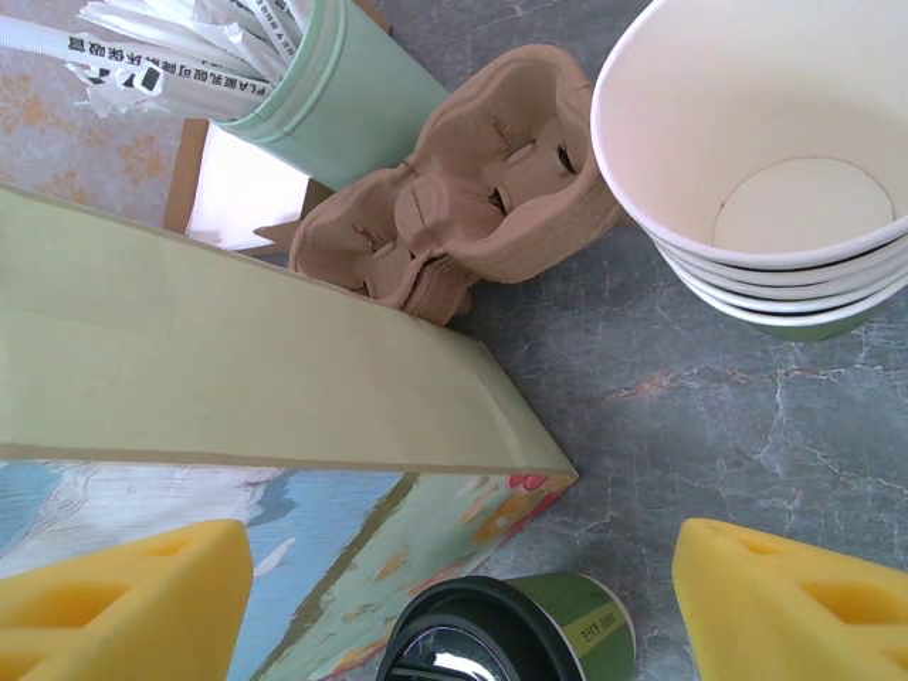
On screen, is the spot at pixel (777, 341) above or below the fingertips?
above

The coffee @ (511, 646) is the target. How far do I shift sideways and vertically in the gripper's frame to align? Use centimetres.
right 1.8 cm, down 10.9 cm

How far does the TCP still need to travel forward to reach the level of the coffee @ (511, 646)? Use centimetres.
5.7 cm

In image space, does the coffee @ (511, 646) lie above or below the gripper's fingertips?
below

